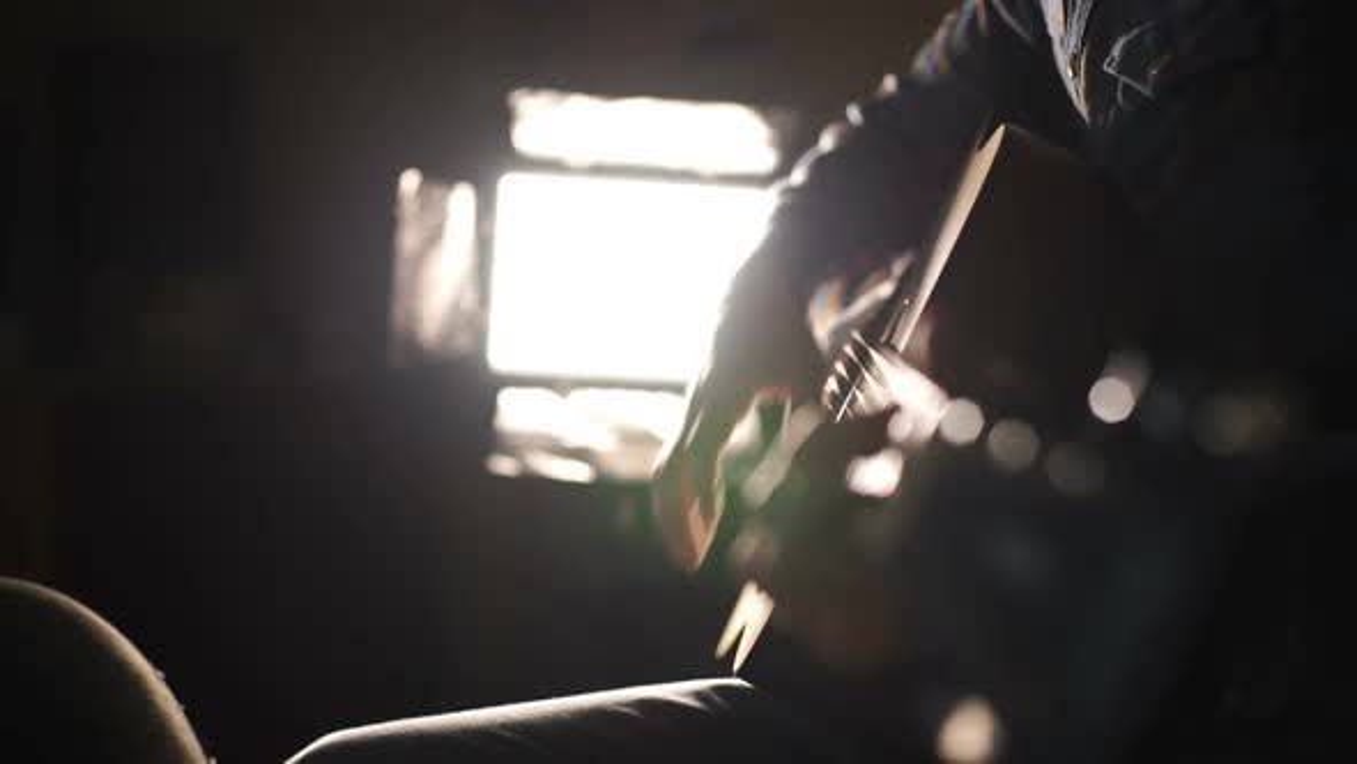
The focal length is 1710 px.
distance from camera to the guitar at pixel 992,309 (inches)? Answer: ~46.5 in
